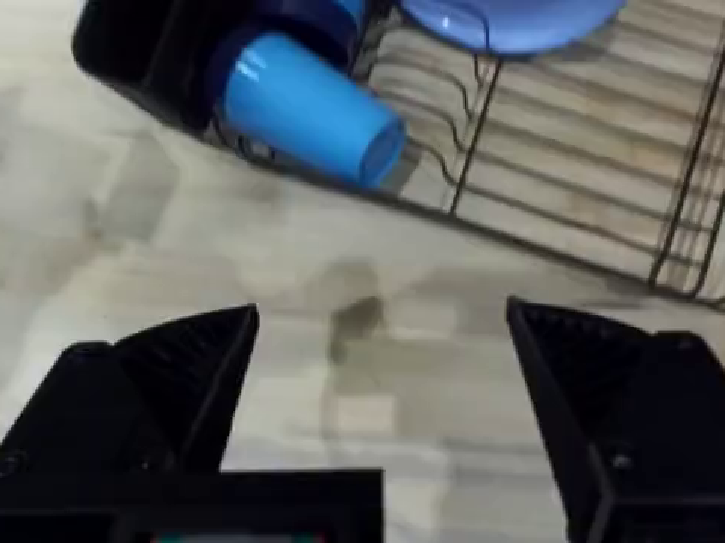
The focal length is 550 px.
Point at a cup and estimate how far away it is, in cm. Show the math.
Location: (292, 103)
Endpoints: (217, 53), (390, 168)
Span in pixels = sqrt((390 - 217)**2 + (168 - 53)**2) = 208 px
Real span ~ 13.3 cm
Distance = focal length * real span / span in pixels = 550 * 13.3 / 208 = 35.2 cm
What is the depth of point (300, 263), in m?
0.438
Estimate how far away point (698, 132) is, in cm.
44.0
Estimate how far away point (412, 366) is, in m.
0.428
